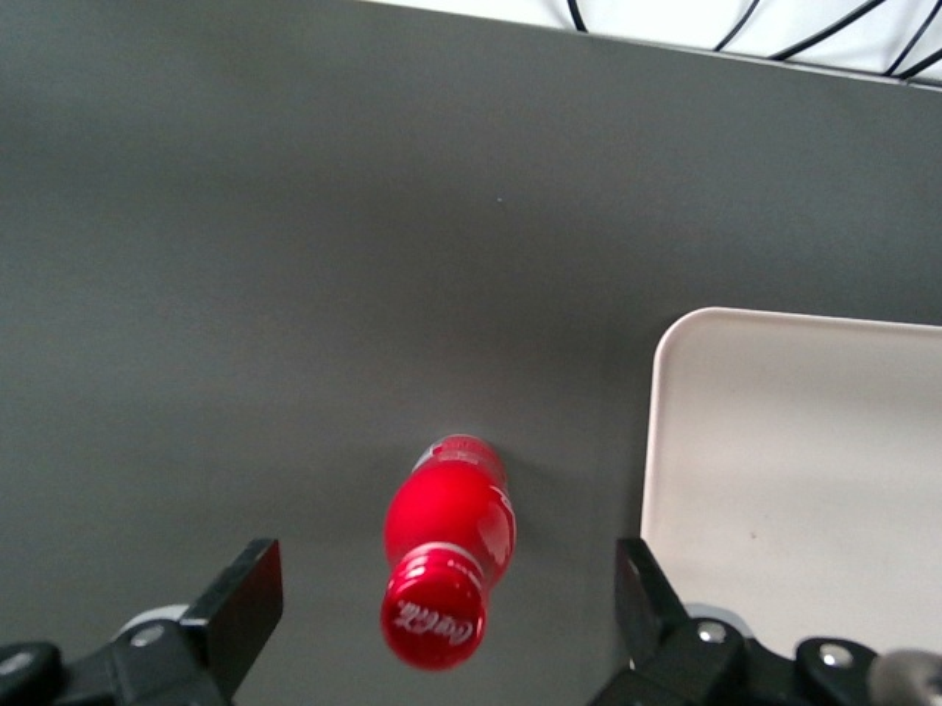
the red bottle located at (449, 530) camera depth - 17.4 cm
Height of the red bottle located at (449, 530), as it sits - 18.8 cm
